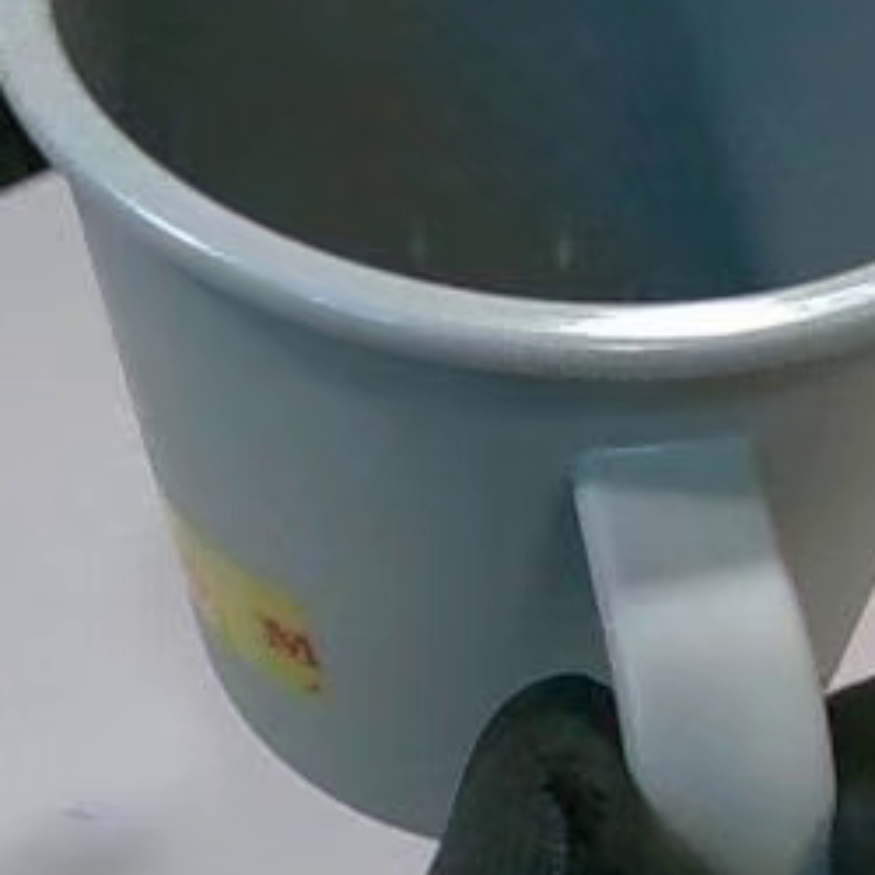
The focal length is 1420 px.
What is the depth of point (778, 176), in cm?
15.2
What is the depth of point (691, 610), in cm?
8.1
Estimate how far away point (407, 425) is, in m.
0.088
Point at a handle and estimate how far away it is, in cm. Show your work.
Pixel: (722, 701)
Endpoints: (628, 760), (823, 721)
Size in the image = sqrt((823 - 628)**2 + (760 - 721)**2) = 199 px
True size ~ 1.1 cm
Distance = focal length * true size / size in the image = 1420 * 1.1 / 199 = 7.8 cm
